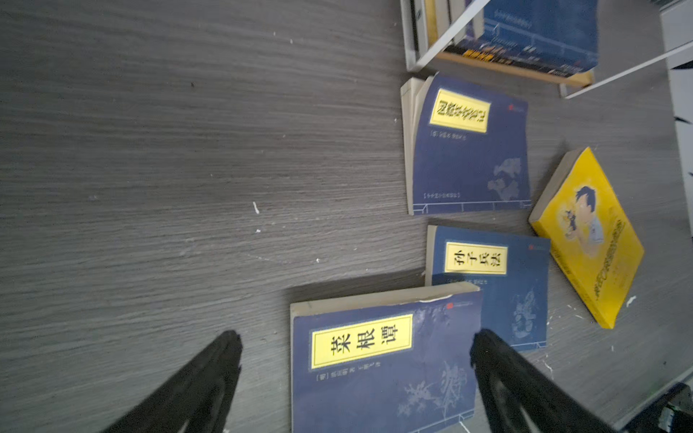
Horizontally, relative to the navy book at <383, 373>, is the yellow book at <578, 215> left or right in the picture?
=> right
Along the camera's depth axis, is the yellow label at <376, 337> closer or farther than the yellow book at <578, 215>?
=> closer
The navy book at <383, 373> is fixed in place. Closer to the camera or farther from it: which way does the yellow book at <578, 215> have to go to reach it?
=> closer
